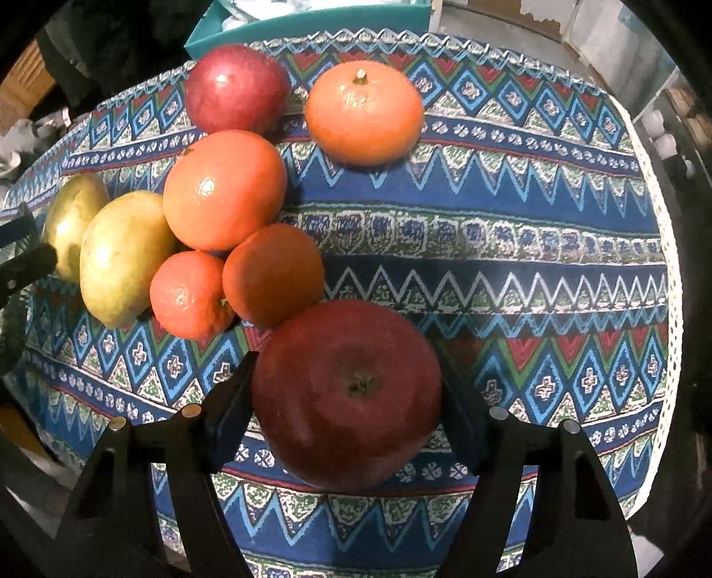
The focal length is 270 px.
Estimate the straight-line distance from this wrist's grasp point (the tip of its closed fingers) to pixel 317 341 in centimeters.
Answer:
5.3

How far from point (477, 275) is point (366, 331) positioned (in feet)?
0.279

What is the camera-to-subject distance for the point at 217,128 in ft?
0.400

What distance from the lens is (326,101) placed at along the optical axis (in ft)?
0.366

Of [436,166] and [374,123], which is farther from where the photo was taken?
[436,166]

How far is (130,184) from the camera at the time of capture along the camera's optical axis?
16.5cm

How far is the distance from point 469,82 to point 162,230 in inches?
8.99

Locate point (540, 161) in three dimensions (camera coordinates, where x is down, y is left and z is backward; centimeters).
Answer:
(-8.8, -13.6, -13.9)

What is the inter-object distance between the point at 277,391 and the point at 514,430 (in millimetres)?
73

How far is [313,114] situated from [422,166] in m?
0.071

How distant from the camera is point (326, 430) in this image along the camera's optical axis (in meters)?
0.069

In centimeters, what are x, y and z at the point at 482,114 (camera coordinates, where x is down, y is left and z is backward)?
(-12.3, -9.7, -14.8)

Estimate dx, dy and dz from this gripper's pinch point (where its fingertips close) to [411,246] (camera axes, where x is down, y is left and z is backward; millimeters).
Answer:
(-58, -34, -13)

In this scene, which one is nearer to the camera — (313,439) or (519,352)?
(313,439)

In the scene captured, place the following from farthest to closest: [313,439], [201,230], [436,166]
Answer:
[436,166]
[201,230]
[313,439]

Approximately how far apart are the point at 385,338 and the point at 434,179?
11.2 cm

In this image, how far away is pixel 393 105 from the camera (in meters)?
0.107

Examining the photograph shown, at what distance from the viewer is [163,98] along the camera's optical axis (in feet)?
0.554

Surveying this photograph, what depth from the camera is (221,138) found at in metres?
0.104

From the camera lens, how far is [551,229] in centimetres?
13.2

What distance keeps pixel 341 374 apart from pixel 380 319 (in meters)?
0.022

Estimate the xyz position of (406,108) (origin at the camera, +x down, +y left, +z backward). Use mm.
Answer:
(-86, -30, -109)

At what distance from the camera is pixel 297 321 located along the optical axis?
92mm

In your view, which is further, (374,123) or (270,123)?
(270,123)

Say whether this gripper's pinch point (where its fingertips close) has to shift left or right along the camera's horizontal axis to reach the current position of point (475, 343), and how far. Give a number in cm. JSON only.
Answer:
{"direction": "right", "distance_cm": 6.6}

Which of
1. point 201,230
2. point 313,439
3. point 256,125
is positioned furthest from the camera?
point 256,125

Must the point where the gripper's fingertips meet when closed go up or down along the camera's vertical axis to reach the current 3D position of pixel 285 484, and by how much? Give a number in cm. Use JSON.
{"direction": "down", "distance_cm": 6.5}
